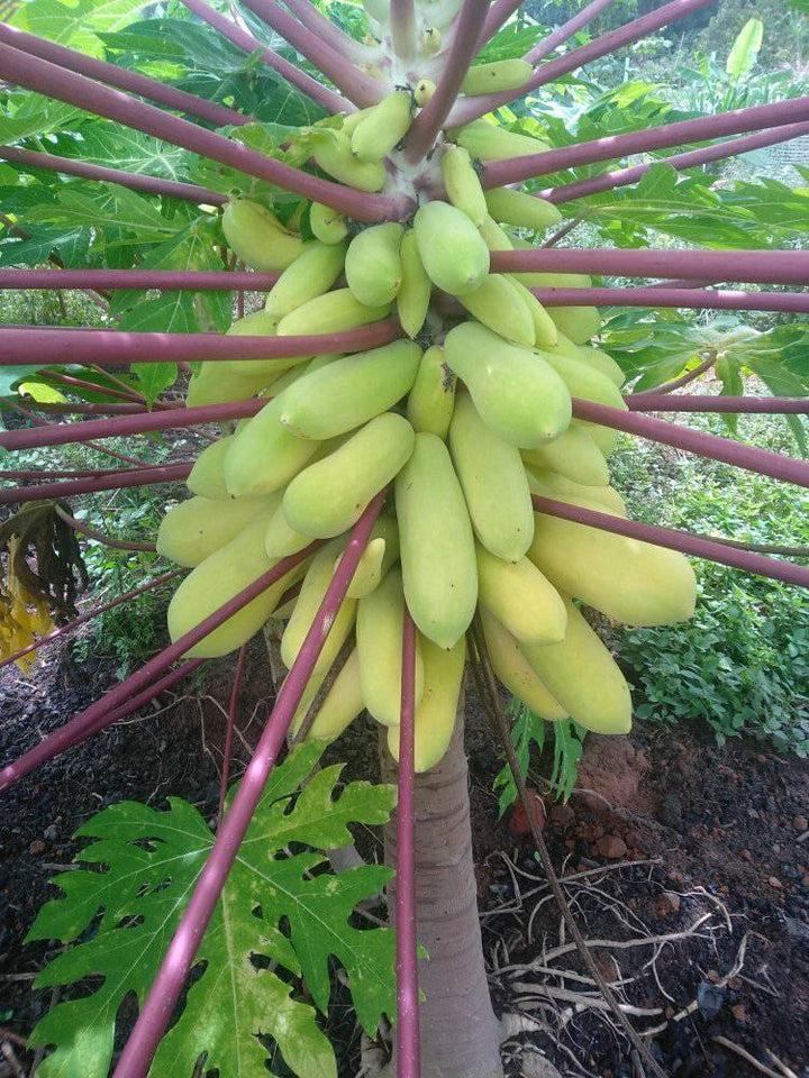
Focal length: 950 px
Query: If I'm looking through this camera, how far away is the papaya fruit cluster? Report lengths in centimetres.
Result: Maybe 106.6cm.
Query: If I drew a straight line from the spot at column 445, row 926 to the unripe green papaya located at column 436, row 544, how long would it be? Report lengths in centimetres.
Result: About 72.0cm.
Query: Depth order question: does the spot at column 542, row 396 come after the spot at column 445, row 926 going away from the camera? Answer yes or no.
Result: No
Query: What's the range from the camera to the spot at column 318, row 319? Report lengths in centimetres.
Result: It's 104.8cm away.
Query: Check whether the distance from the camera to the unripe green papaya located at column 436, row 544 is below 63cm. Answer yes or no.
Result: No
